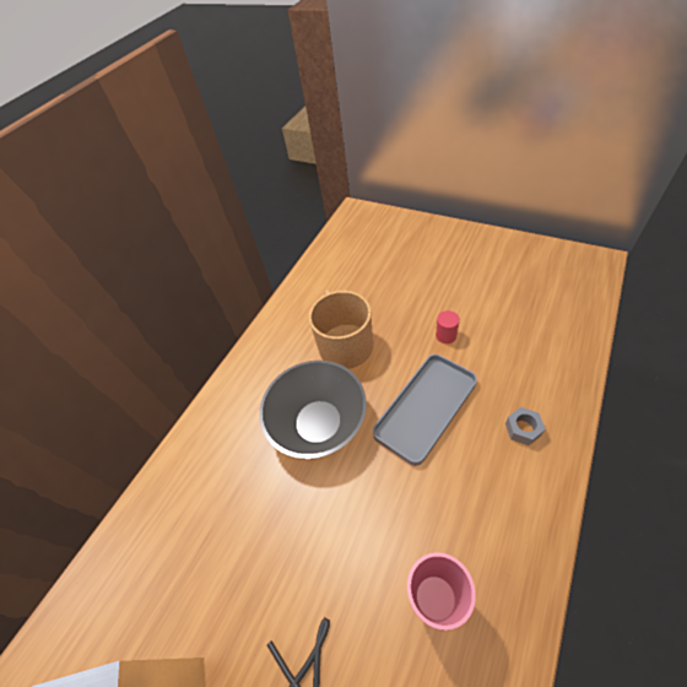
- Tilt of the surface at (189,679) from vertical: 0°
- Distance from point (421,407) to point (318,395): 144 millimetres
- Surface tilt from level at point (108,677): 0°
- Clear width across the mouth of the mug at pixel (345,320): 81 millimetres
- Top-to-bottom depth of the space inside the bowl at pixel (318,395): 46 millimetres
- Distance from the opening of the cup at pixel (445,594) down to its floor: 78 millimetres
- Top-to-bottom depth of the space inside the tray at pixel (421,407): 12 millimetres
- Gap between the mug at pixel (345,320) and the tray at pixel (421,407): 76 millimetres
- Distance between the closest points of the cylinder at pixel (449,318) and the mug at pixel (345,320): 94 millimetres
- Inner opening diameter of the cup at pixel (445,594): 53 millimetres
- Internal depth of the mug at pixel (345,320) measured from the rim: 75 millimetres
